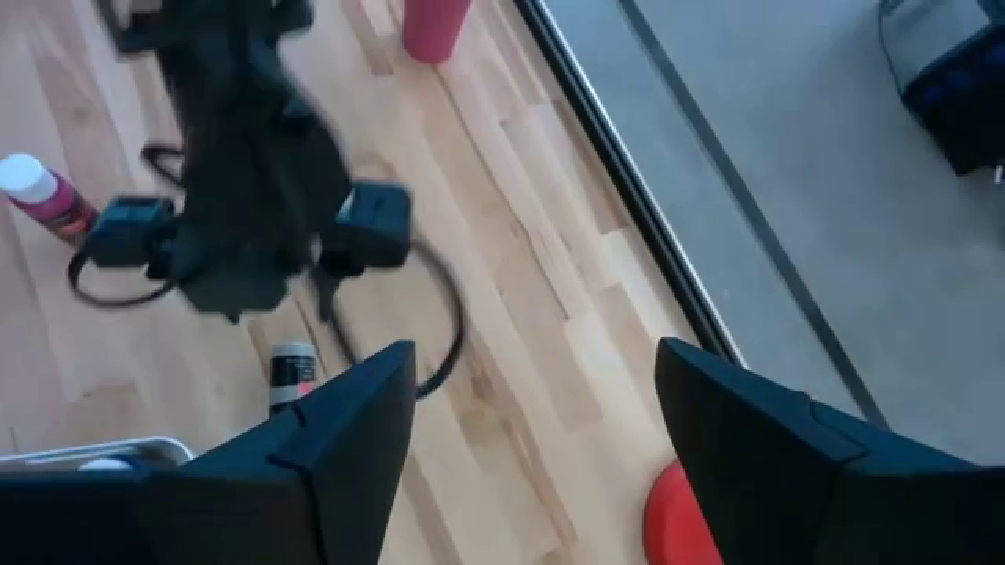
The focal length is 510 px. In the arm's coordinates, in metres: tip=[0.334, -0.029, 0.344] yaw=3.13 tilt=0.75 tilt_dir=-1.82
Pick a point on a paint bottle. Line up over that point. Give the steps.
Paint bottle: pixel (36, 189)
Where the gripper would land: (421, 444)
Error right in the picture: about -0.271 m
Error up in the picture: about 0.149 m
Picture right, in the arm's axes = (cos(yaw), sin(yaw)) = (cos(3.13), sin(3.13)) = (-1.000, 0.012)
Picture up, in the arm's axes = (-sin(yaw), cos(yaw)) = (-0.012, -1.000)
Move = error right * picture right + error up * picture up = -0.271 * (-1.000, 0.012) + 0.149 * (-0.012, -1.000) = (0.269, -0.152) m
New position = tip + move = (0.334, -0.029) + (0.269, -0.152) = (0.603, -0.181) m
Distance to move = sqrt(0.269^2 + (-0.152)^2) = 0.309 m
Lined up before the move (within 0.02 m)? 0.309 >= 0.02, so no
